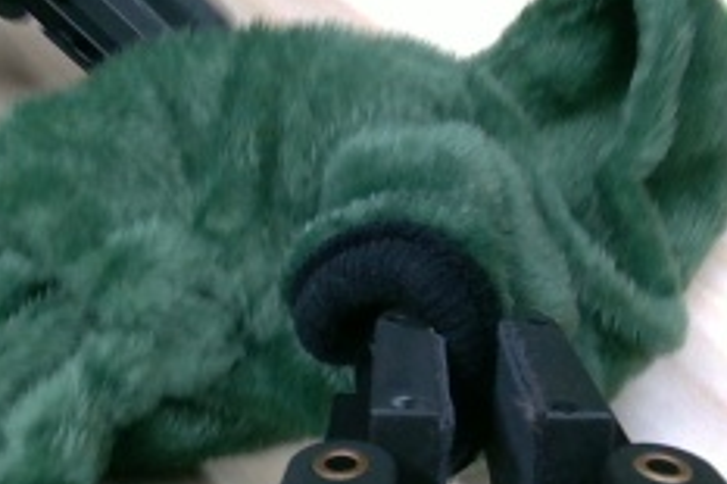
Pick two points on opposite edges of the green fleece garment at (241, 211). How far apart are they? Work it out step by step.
Physical size ≈ 9.0 cm
Opposite edges: (193, 33), (302, 434)
Size in the image = √((302 − 193)² + (434 − 33)²) = 416 px
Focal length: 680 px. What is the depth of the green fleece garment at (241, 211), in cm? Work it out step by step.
Depth = focal length × physical size ÷ size in the image = 680 × 9.0 ÷ 416 = 14.7 cm
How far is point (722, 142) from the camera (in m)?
0.16
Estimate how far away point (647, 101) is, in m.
0.15
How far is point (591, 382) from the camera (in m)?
0.08
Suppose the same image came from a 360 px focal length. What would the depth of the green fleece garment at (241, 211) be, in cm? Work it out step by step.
Depth = focal length × physical size ÷ size in the image = 360 × 9.0 ÷ 416 = 7.8 cm
